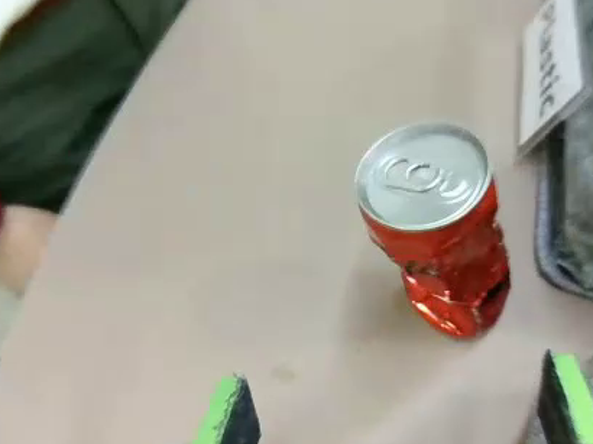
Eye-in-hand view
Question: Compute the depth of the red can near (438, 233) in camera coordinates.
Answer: 17.5 cm

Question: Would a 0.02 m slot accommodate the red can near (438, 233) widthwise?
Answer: No

